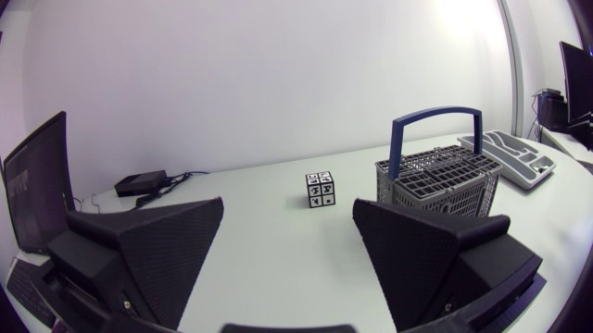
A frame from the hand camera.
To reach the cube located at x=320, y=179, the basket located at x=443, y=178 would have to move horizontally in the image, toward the left.
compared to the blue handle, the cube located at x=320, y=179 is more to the left in this shot.
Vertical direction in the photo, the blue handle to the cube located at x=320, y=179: down.
